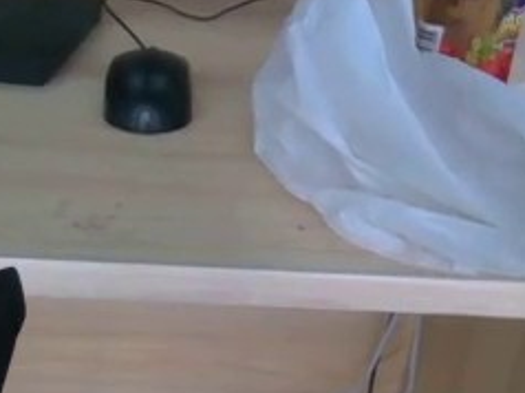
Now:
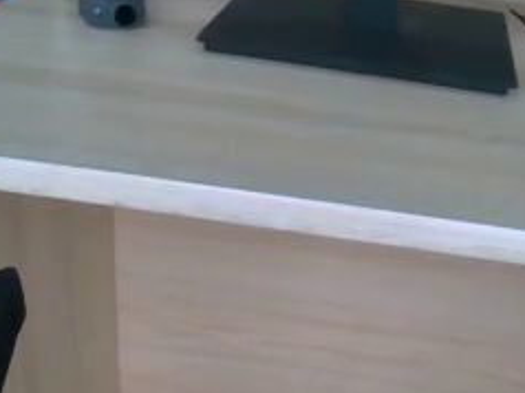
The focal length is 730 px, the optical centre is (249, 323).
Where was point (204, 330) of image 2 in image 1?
out of view
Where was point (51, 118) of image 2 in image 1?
out of view
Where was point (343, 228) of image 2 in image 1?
out of view
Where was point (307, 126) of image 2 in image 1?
out of view
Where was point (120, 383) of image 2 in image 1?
out of view
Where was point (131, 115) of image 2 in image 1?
out of view
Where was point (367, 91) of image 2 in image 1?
out of view
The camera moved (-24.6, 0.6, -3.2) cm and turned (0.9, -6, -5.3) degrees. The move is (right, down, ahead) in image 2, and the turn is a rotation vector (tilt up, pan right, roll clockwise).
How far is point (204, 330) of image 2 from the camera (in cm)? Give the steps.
Match in image 1: out of view, so can't triangulate
Depth ≈ 99.8 cm
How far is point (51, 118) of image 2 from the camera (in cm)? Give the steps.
Match in image 1: out of view, so can't triangulate
Depth ≈ 40.2 cm
